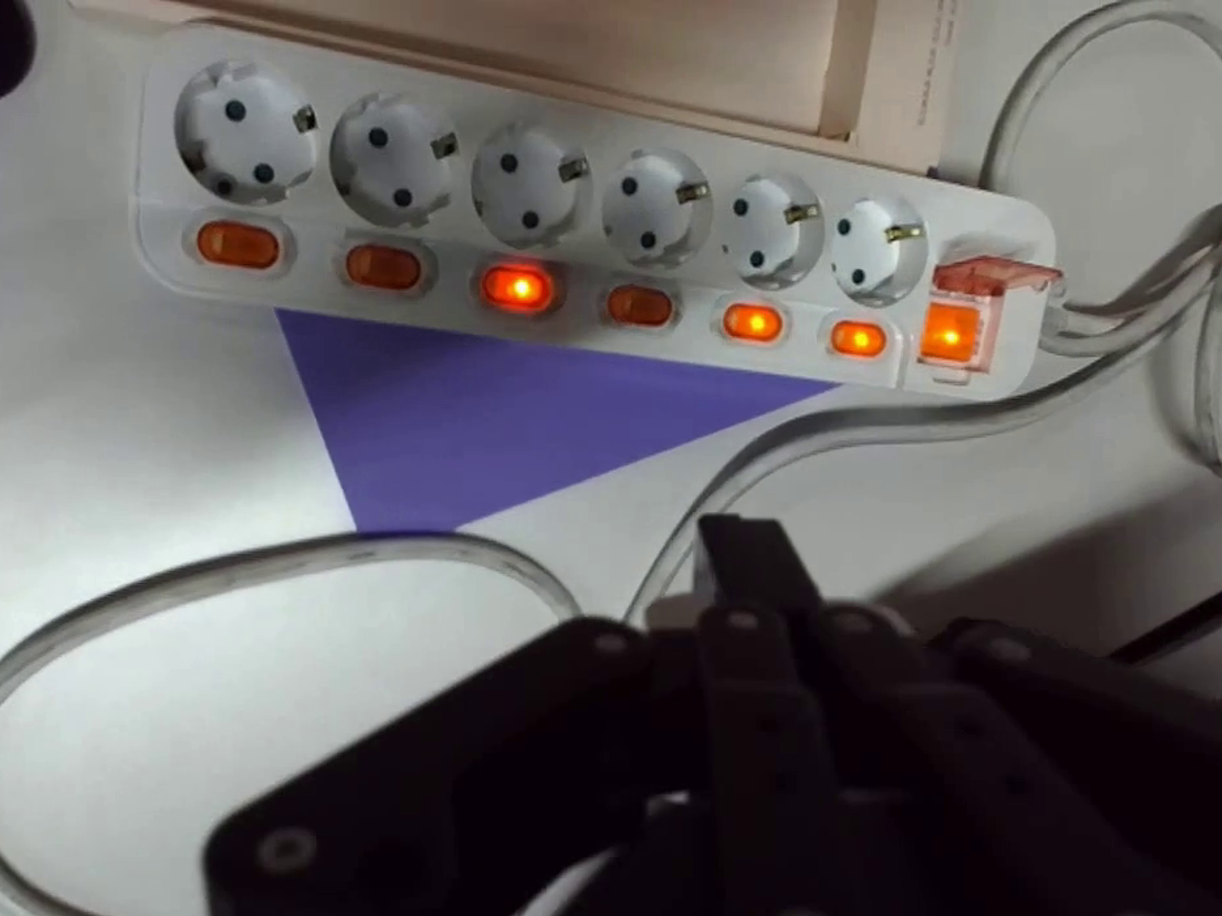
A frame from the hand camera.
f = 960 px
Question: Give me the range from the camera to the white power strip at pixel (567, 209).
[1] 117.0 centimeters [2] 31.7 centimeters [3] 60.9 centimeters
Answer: 2

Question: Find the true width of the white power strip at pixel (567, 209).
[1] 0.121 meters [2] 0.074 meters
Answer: 2

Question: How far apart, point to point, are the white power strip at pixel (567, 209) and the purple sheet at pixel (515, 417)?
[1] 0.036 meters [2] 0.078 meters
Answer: 2

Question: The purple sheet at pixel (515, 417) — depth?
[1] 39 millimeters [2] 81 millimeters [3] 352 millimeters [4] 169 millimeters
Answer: 3

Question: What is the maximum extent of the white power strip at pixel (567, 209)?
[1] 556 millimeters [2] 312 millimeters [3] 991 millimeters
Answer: 2

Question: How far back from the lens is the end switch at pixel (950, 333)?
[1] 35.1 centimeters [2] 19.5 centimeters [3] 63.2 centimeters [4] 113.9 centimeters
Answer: 1

